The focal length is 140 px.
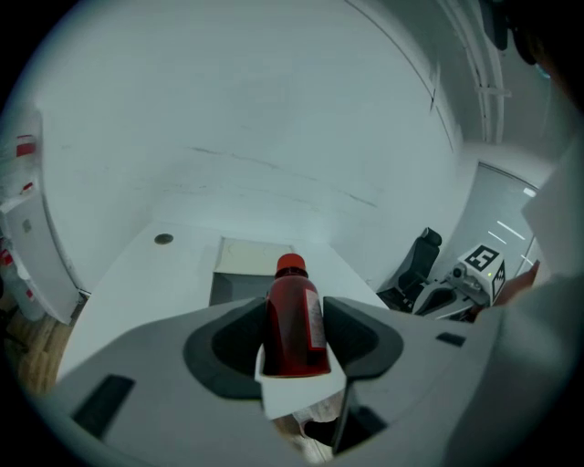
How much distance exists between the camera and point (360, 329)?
6.7cm

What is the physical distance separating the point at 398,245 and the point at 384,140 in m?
1.052

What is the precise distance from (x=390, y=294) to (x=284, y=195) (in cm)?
218.7

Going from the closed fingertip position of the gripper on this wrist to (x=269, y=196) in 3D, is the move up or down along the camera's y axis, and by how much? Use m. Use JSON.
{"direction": "up", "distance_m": 0.192}

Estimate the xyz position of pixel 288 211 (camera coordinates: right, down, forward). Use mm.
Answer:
(-19, -90, 581)

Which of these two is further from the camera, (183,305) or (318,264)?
(318,264)

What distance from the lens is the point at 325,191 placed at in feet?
1.967

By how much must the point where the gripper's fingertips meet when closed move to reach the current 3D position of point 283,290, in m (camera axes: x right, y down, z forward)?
(-0.016, -0.004, 0.001)

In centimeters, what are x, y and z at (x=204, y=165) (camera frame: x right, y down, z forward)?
(-28.9, -21.8, 37.9)

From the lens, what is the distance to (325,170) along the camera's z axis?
0.550m

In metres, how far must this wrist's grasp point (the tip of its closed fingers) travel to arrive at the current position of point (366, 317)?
0.054

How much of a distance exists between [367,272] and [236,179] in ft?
4.205

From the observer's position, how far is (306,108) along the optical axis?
0.400m

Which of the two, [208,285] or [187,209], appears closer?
[208,285]

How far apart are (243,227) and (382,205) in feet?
2.789

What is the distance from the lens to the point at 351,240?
0.846 meters

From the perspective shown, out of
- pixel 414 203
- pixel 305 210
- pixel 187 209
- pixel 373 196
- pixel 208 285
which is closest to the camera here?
pixel 208 285

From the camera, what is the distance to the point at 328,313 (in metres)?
0.099

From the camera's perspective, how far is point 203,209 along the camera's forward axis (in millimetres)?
442

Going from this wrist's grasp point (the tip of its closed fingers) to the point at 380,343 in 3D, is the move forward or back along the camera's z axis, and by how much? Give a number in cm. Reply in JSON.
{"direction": "back", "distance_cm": 6.0}

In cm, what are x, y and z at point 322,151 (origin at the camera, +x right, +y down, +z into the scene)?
(11.9, -32.8, 50.7)

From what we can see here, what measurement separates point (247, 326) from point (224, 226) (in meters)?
0.490

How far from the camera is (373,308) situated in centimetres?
7.7

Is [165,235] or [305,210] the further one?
[305,210]

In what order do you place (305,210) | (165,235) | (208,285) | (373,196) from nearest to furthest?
(208,285), (165,235), (305,210), (373,196)

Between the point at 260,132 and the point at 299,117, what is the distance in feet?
0.513

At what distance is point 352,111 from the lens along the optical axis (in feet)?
1.488
